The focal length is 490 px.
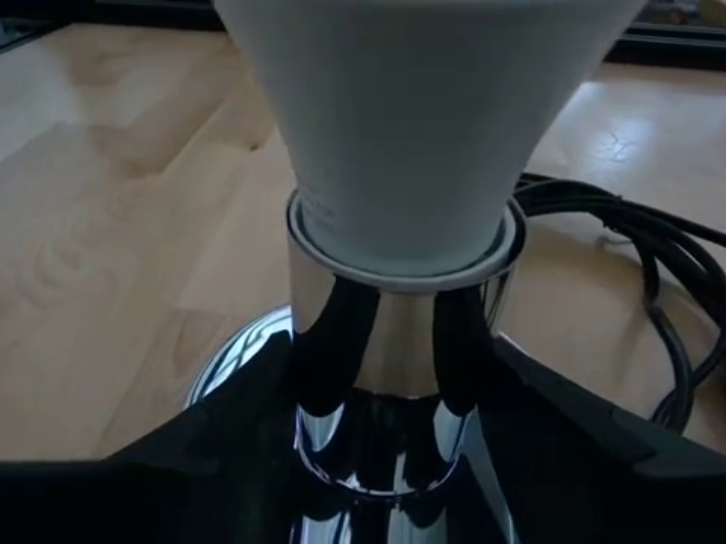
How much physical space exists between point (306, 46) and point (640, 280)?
199 mm

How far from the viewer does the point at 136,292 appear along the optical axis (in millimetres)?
173

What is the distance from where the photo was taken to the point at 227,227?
0.214 metres

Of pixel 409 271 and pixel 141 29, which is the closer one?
pixel 409 271

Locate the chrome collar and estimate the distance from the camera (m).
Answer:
[400, 342], 0.080 m

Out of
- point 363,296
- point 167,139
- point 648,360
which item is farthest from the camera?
point 167,139

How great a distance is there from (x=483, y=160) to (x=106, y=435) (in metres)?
0.118

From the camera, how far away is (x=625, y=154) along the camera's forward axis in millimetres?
309

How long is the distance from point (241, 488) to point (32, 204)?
8.28 inches

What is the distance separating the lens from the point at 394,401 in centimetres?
8.8

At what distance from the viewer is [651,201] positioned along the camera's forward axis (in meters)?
0.259

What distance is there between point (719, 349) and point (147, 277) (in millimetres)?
197

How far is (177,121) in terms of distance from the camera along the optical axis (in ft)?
1.029

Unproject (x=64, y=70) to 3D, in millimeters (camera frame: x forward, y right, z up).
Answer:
(387, -243, 164)

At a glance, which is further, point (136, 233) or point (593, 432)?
point (136, 233)

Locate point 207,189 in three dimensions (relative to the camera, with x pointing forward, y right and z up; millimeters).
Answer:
(242, -77, 41)

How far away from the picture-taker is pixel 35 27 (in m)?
0.517

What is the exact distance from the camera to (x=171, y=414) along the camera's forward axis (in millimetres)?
133
